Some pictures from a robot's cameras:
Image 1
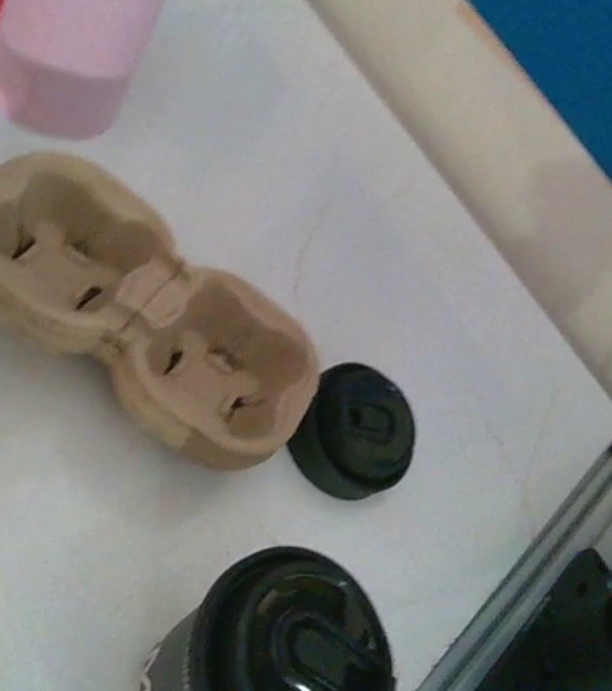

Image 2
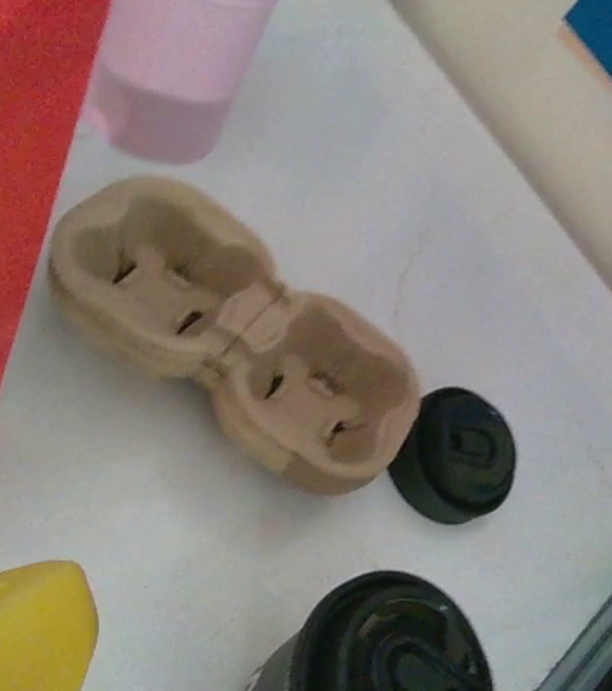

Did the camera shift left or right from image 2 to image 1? right
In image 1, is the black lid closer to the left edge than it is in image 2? yes
